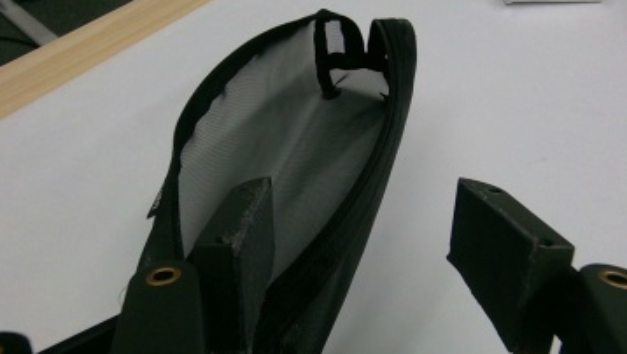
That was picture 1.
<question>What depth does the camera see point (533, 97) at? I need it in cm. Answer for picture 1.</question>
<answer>26.6 cm</answer>
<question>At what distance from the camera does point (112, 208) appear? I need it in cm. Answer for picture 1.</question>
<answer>23.2 cm</answer>
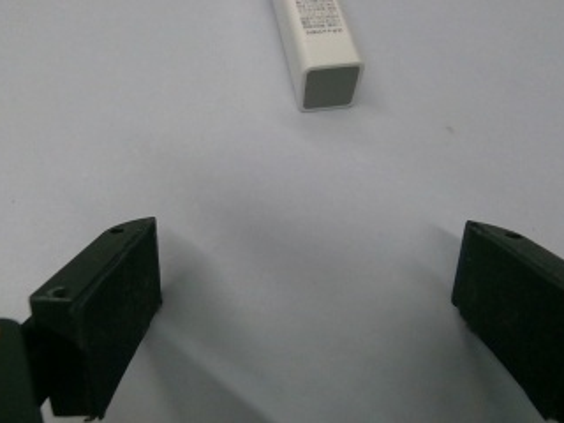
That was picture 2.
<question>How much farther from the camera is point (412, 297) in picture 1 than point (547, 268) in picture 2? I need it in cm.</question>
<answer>12.5 cm</answer>
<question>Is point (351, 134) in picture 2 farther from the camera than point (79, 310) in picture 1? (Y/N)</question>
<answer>N</answer>
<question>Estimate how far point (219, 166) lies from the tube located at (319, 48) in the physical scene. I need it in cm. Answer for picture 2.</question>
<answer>4.8 cm</answer>
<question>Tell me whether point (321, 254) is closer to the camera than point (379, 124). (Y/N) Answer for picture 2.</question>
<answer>Y</answer>
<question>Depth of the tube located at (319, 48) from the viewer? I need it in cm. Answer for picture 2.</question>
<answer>11.9 cm</answer>
